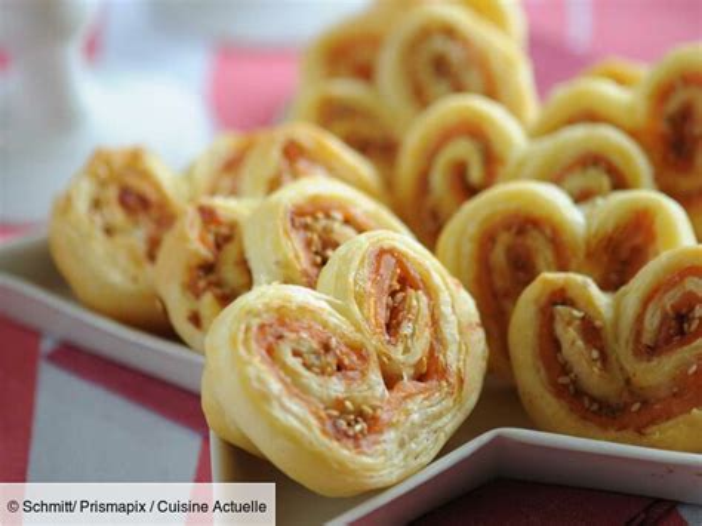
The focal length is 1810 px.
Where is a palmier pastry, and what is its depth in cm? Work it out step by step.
Position in the image: (351, 365)
Edges: (227, 412), (479, 320)
Size in pixels = √((479 - 227)² + (412 - 320)²) = 268 px
Real size ≈ 5.5 cm
Distance = focal length × real size / size in pixels = 1810 × 5.5 / 268 = 37.1 cm
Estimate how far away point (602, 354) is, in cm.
39.6
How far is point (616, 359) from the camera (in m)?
0.40
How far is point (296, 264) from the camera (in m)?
0.41
